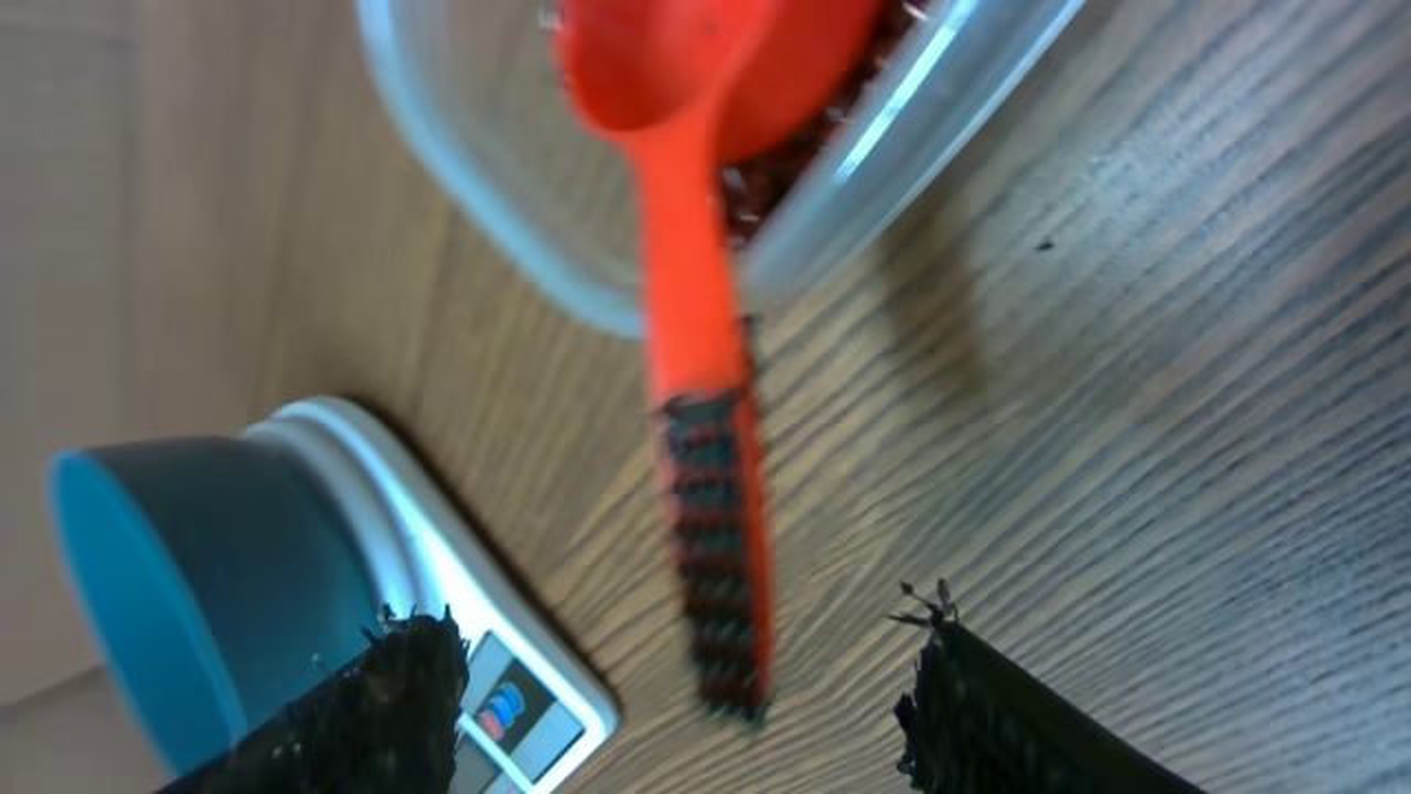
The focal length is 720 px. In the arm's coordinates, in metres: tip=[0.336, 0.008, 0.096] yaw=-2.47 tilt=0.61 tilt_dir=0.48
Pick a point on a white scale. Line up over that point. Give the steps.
White scale: at (541, 713)
Where the gripper would land: (740, 616)
Error right in the image ≈ -0.139 m
Error up in the image ≈ -0.150 m
Image right, in the arm's axes = (cos(yaw), sin(yaw)) = (cos(-2.47), sin(-2.47)) = (-0.783, -0.622)
Image up, in the arm's axes = (-sin(yaw), cos(yaw)) = (0.622, -0.783)
Move = error right × image right + error up × image up = -0.139 × (-0.783, -0.622) + (-0.150) × (0.622, -0.783) = (0.016, 0.204) m
New position = tip + move = (0.336, 0.008) + (0.016, 0.204) = (0.352, 0.212) m
Distance to move = √(0.016² + 0.204²) = 0.205 m
Lined up to begin with (within 0.02 m)? 0.205 ≥ 0.02, so no
